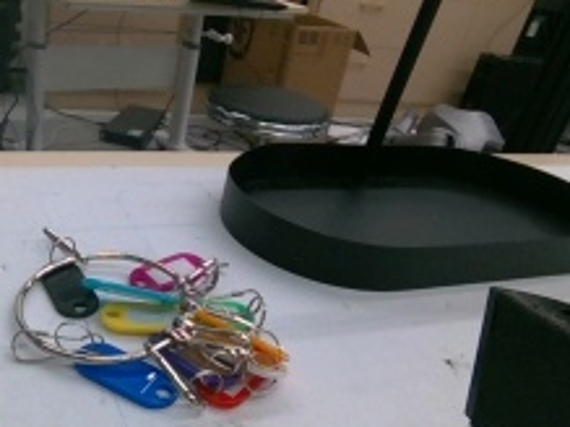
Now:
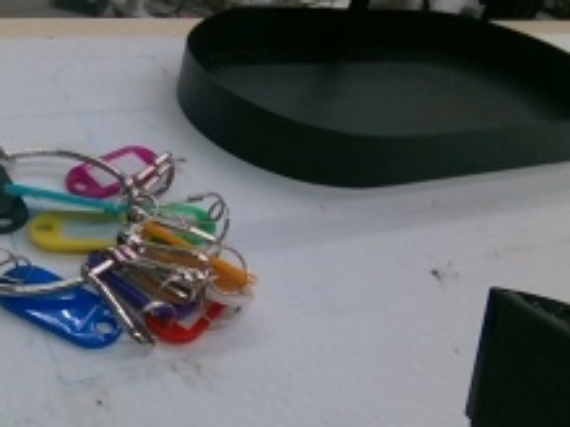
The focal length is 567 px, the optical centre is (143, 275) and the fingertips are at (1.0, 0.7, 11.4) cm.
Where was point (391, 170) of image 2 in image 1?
[409, 276]
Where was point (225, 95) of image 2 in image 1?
[261, 213]
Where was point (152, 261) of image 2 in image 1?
[202, 340]
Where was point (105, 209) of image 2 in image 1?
[162, 301]
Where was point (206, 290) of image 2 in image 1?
[247, 364]
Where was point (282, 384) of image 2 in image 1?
out of view
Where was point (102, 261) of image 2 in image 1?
[161, 340]
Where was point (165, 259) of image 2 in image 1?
[212, 338]
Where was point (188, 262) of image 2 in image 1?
[232, 341]
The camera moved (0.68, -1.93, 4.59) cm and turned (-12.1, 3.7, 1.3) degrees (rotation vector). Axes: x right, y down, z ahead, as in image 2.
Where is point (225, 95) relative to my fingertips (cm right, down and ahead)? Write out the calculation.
Match in image 1: (261, 213)
Lens distortion: small, but there's too little parallax to triangulate reliably
Depth ≈ 27.6 cm
Right of the camera = (x − centre x) × depth / focal length = (225 − 143) × 27.6 / 567 = 4.0 cm
Down from the camera = (y − centre y) × depth / focal length = (95 − 275) × 27.6 / 567 = -8.8 cm
Offset = (right, down, depth) − fingertips = (4.0, -8.8, 27.6) − (1.0, 0.7, 11.4) = (3.0, -9.5, 16.2) cm
Between the fingers? no
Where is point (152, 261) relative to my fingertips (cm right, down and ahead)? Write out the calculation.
Match in image 1: (202, 340)
Lens distortion: small
With the camera's turn undone = (202, 340) rotated by (12.1, -3.7, -1.3) degrees = (165, 219)
Disparity in y = 219 − 261 = -42 px
Pixels from centre = 219 − 275 = -56 px
Depth = (focal length × move down − pixels from centre × move ahead) / disparity = (567 × (-1.93) − (-56) × 4.59) / (-42) = (-1094.31 − (-257.04)) / (-42) = -837.27 / (-42) = 19.9 cm
Right of the camera = (x − centre x) × depth / focal length = (152 − 143) × 19.9 / 567 = 0.3 cm
Down from the camera = (y − centre y) × depth / focal length = (261 − 275) × 19.9 / 567 = -0.5 cm
Offset = (right, down, depth) − fingertips = (0.3, -0.5, 19.9) − (1.0, 0.7, 11.4) = (-0.7, -1.2, 8.5) cm
Between the fingers? no
